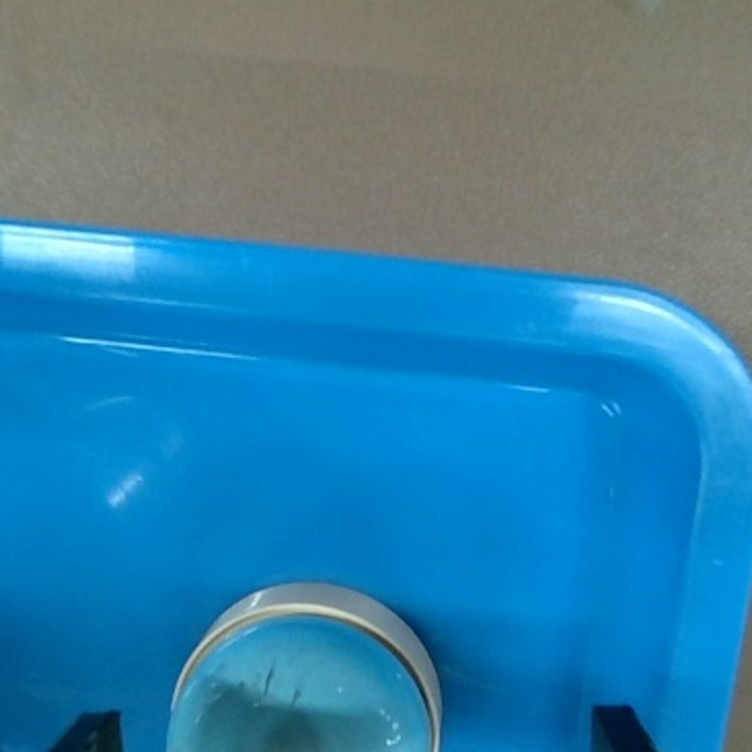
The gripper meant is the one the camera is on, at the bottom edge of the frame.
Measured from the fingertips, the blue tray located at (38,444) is 0.101 meters away.
